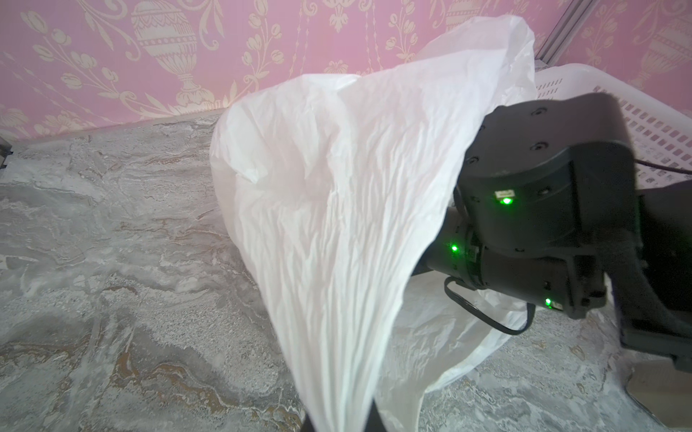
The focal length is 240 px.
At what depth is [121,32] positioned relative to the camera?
35.7 centimetres

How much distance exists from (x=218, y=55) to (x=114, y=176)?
24.7cm

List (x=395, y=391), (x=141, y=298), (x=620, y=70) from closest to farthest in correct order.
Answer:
(x=395, y=391) < (x=141, y=298) < (x=620, y=70)

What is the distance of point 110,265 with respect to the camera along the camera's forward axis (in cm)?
29.5

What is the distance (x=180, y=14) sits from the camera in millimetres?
364

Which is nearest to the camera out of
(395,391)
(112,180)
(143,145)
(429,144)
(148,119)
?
(429,144)

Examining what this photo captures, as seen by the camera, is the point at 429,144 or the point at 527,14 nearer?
the point at 429,144

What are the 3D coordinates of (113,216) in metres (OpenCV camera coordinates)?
(-0.314, 0.006, 0.331)

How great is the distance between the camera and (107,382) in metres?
0.237

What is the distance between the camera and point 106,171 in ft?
1.216

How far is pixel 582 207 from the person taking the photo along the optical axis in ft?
0.359

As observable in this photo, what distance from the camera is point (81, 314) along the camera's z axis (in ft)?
0.875

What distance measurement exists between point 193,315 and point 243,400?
0.333ft

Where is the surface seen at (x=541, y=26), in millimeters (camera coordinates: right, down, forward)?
(489, -429, 598)

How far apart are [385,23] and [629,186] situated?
50.1 centimetres

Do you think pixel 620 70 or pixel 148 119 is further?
pixel 620 70

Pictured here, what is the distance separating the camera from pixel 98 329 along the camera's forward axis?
260 millimetres

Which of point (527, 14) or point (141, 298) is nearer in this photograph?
point (141, 298)

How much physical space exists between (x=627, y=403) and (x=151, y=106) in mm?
766

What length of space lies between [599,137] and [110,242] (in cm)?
45.7

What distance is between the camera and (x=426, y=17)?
489 millimetres

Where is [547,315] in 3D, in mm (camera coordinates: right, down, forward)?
(247, 117, 293)

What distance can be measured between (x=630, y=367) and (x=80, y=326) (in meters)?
0.601
